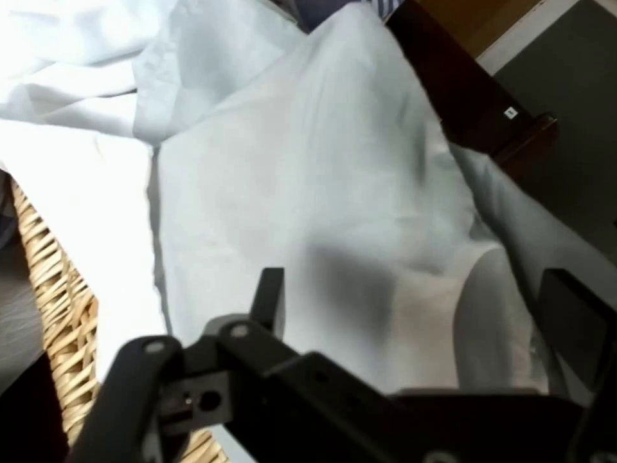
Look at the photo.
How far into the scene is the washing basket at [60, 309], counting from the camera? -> 392 millimeters
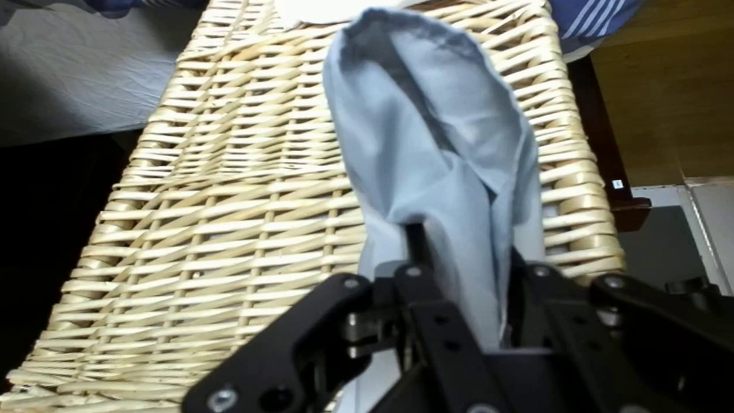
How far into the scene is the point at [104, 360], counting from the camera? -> 252 millimeters
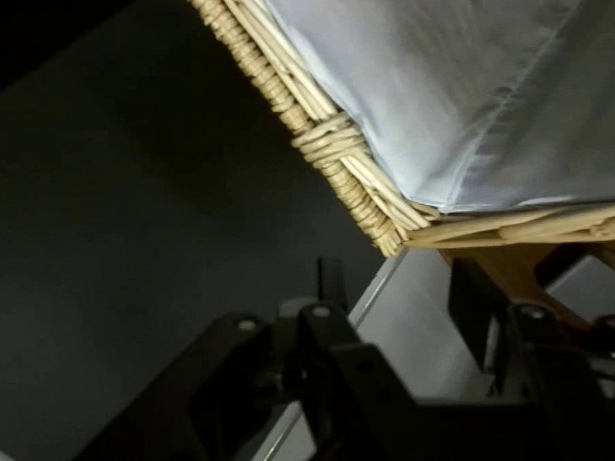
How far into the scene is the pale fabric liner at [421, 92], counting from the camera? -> 329 millimeters
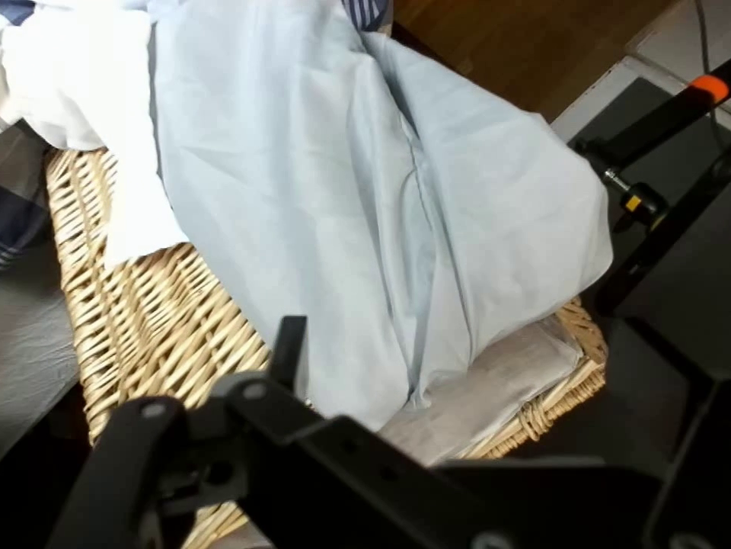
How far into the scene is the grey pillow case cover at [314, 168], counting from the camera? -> 313 millimeters
